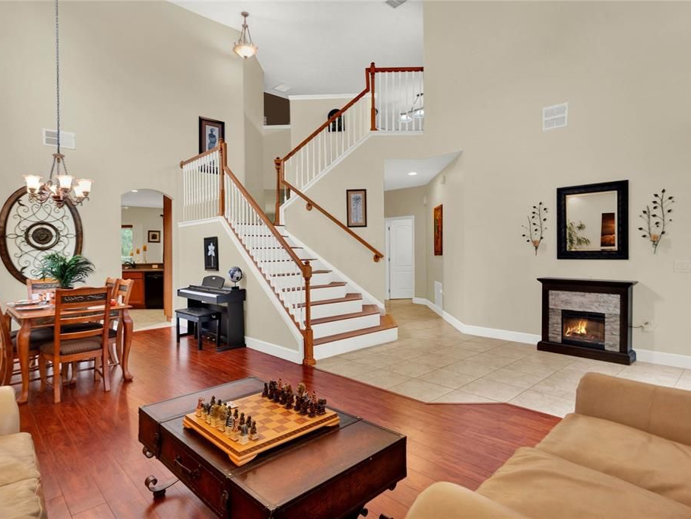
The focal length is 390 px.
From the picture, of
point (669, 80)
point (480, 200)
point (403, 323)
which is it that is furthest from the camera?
point (403, 323)

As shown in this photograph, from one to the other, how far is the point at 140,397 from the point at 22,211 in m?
4.02

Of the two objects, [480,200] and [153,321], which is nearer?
[480,200]

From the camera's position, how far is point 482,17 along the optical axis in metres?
5.82

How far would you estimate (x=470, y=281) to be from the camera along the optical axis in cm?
624

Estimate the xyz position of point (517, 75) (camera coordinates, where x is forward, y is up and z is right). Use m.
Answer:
(5.53, 2.59, 2.43)

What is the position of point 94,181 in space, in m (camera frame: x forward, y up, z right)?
(6.27, 1.25, -4.03)

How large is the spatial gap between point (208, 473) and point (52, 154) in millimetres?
6361

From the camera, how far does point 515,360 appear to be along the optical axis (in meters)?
4.74

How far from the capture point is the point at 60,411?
3.29 m

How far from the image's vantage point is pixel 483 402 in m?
3.40

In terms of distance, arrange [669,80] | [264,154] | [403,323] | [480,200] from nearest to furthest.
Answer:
1. [669,80]
2. [480,200]
3. [403,323]
4. [264,154]

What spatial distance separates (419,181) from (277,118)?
497cm

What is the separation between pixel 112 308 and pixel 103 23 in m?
5.25

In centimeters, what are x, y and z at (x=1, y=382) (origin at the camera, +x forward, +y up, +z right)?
(385, -121, -339)

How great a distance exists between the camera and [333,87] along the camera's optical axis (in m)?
10.5

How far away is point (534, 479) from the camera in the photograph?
146 centimetres

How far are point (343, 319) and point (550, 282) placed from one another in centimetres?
278

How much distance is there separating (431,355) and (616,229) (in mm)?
2743

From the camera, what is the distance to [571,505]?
1.29 metres

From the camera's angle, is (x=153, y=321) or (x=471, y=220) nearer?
(x=471, y=220)

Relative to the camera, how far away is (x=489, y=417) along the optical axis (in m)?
3.11

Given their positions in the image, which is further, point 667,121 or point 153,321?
point 153,321
